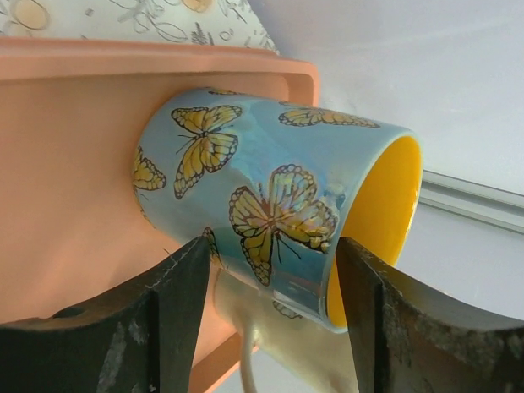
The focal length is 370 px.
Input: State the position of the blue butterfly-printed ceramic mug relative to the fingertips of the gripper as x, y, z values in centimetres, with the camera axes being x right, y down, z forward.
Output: (-0.1, -2.5, -1.2)
